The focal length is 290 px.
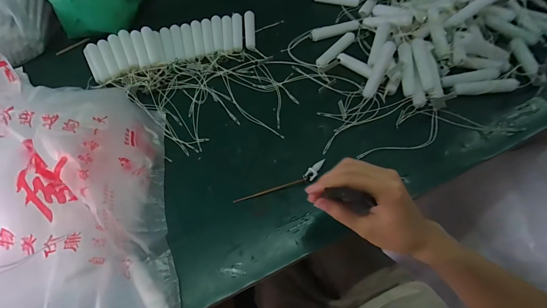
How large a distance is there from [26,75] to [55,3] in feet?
0.465

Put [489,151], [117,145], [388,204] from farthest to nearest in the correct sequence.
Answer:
[489,151] → [117,145] → [388,204]

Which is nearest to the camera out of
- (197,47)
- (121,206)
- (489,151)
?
(121,206)

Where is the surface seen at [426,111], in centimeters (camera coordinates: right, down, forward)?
(22.7, -6.3, 44.3)

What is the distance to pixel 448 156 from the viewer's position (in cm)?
42.4

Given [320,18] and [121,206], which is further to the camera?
[320,18]

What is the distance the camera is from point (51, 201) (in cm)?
32.2

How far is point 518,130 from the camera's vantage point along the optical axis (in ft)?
1.428

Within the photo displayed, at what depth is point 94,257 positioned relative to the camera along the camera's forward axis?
0.302 meters

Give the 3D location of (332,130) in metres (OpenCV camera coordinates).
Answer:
(0.090, -0.035, 0.450)

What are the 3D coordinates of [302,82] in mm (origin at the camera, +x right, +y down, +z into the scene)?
(48, -120, 495)

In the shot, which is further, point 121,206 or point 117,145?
point 117,145

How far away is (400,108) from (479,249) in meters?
0.437

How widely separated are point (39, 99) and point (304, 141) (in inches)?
13.98

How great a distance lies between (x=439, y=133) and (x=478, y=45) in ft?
0.572

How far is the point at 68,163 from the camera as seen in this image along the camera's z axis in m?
0.333

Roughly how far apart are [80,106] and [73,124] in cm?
3.3

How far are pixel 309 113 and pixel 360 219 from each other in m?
0.229

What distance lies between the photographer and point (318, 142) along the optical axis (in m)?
0.443

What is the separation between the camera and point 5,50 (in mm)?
519

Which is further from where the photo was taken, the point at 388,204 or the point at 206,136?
the point at 206,136

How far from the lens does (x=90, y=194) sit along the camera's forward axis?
1.085 ft

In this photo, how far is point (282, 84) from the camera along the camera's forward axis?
0.497 meters
